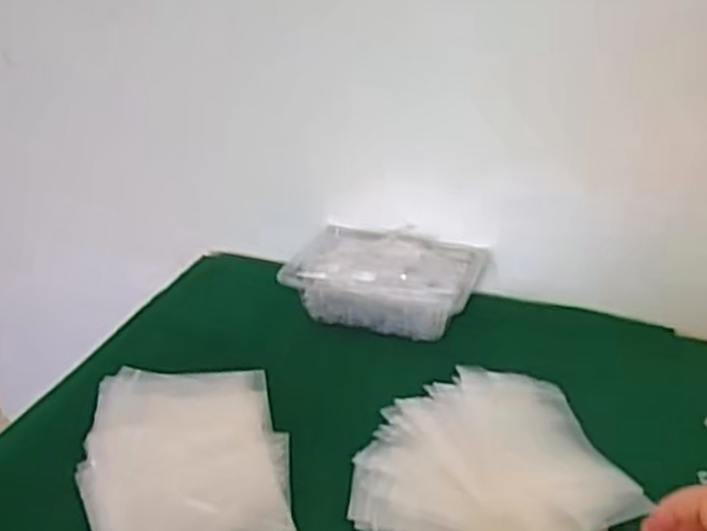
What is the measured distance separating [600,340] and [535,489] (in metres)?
0.219

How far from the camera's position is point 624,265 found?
957mm

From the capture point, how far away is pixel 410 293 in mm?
733

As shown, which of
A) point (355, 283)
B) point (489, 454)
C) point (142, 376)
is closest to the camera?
point (489, 454)

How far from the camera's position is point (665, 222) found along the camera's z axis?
942 millimetres

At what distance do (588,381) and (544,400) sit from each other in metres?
0.088

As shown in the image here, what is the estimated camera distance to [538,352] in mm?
721

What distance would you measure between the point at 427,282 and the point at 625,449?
8.96 inches

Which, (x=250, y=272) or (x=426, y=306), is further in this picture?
(x=250, y=272)

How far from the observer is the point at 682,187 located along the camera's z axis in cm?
92.9

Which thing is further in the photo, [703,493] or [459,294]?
[459,294]

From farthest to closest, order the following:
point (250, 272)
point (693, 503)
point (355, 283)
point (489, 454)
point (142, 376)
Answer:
point (250, 272), point (355, 283), point (142, 376), point (489, 454), point (693, 503)

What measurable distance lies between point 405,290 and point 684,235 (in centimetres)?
40.1

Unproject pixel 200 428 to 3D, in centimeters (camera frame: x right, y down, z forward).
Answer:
(-11.2, 11.8, 59.1)

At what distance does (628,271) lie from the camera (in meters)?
0.956

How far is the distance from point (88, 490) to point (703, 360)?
51.3 cm

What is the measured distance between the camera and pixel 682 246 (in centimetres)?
93.6

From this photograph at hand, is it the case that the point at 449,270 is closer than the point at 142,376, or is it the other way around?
the point at 142,376

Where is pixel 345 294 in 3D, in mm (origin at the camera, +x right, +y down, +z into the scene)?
(-7, 27, 745)

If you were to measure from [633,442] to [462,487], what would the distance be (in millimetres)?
183

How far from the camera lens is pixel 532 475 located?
1.807 ft

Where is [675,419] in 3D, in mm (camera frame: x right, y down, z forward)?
(267, 128, 655)

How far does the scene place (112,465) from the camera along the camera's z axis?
1.804 ft
